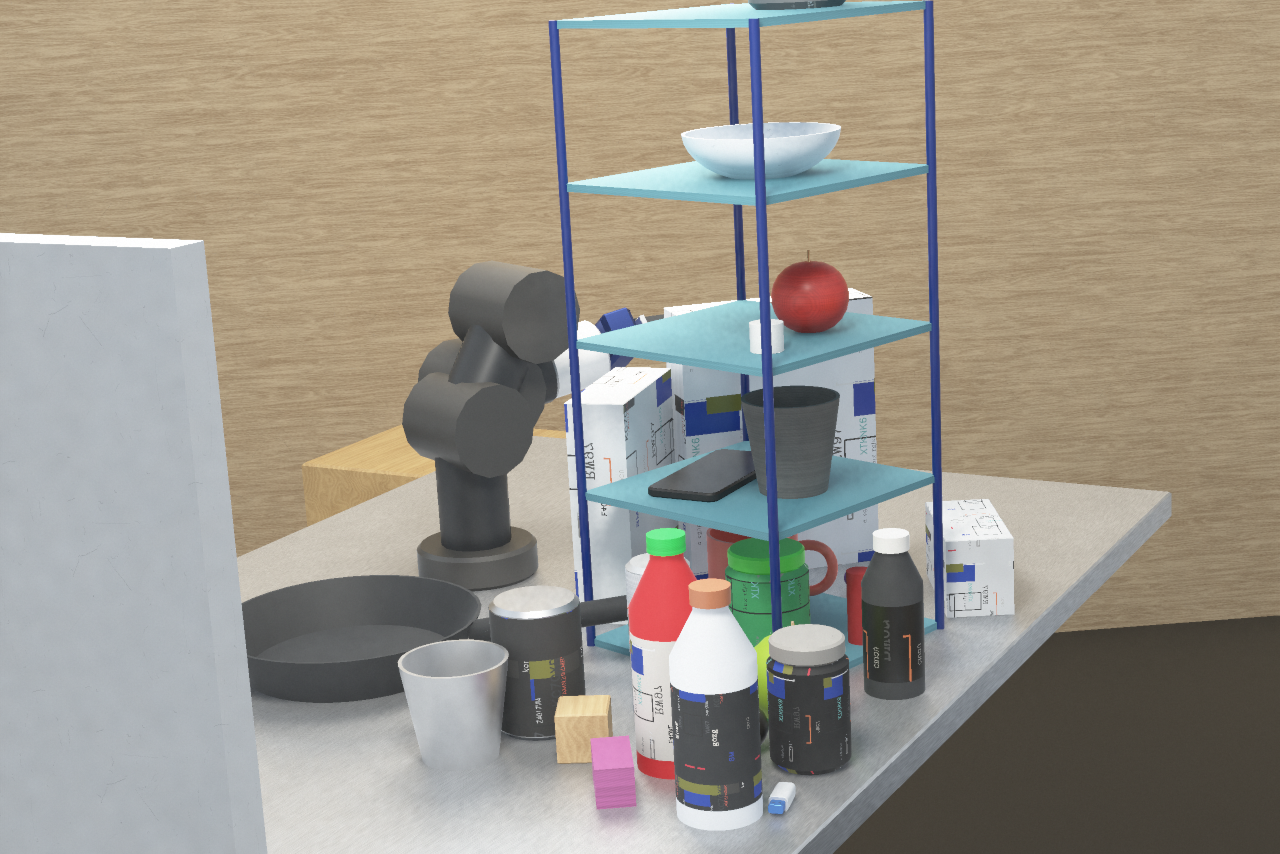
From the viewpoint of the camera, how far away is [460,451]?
1.99 m

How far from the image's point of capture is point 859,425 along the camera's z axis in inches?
79.77

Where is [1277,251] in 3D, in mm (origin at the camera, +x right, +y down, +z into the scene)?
(1328, -366, 4247)

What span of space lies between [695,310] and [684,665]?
600 mm

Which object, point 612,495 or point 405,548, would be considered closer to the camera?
point 612,495

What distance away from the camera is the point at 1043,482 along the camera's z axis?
7.577ft

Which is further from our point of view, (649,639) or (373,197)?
(373,197)

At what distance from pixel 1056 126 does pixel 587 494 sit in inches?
101.59

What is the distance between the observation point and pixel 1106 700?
13.180 feet

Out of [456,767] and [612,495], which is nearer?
[456,767]

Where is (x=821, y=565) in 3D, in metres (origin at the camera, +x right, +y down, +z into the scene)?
(0.182, 0.139, 2.048)

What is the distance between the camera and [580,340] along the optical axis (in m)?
1.79

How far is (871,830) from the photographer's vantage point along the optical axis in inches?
137.90

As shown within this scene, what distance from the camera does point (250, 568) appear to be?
2.15 m

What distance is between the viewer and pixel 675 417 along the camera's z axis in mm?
2005

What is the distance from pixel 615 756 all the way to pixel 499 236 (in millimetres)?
2674

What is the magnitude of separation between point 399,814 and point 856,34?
2.83 m
